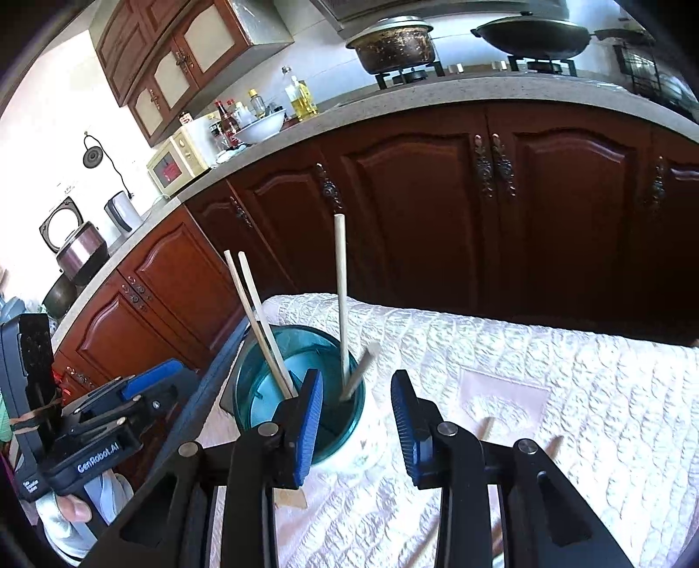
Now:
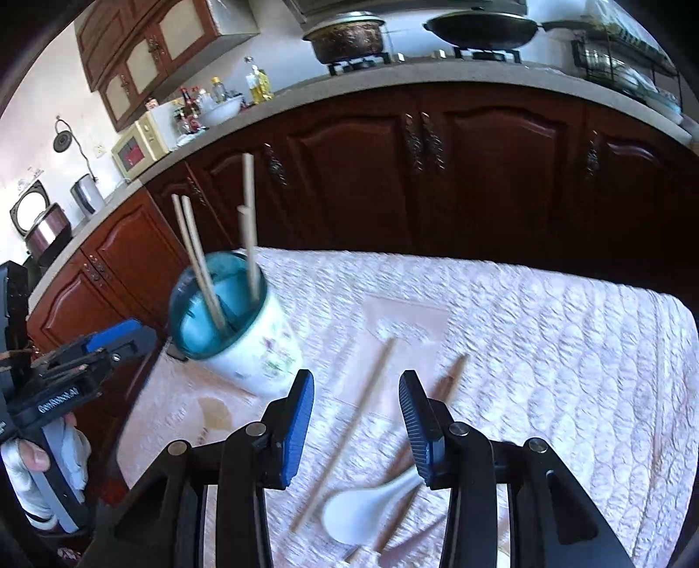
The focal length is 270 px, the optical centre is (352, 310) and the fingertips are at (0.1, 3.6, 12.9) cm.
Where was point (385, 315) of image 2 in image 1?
[482, 393]
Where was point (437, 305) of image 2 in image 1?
[538, 385]
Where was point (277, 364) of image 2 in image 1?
[367, 456]
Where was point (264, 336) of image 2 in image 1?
[362, 439]
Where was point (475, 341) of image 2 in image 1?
[571, 421]
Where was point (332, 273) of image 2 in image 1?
[422, 341]
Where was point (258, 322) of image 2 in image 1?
[356, 426]
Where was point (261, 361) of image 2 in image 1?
[354, 459]
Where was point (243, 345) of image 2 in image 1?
[340, 452]
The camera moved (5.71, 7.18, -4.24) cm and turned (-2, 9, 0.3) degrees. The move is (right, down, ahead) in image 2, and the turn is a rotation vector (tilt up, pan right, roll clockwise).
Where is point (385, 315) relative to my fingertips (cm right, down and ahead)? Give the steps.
Same point in image 1: (482, 393)
Lens distortion: too large to triangulate
Depth ≈ 31.4 cm
Right of the camera = (x − centre x) × depth ÷ focal length = (385 − 352) × 31.4 ÷ 270 = 3.8 cm
Down from the camera = (y − centre y) × depth ÷ focal length = (315 − 310) × 31.4 ÷ 270 = 0.6 cm
Offset = (right, down, depth) − fingertips = (3.8, 0.6, 31.4) − (0.1, 3.6, 12.9) = (3.7, -3.0, 18.5) cm
Between the fingers? no
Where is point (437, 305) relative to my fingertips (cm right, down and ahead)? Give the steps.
Same point in image 1: (538, 385)
Lens distortion: too large to triangulate
Depth ≈ 28.8 cm
Right of the camera ≈ 9.4 cm
Down from the camera ≈ -0.5 cm
Offset = (right, down, depth) − fingertips = (9.4, -0.5, 28.8) − (0.1, 3.6, 12.9) = (9.3, -4.1, 15.9) cm
Between the fingers? no
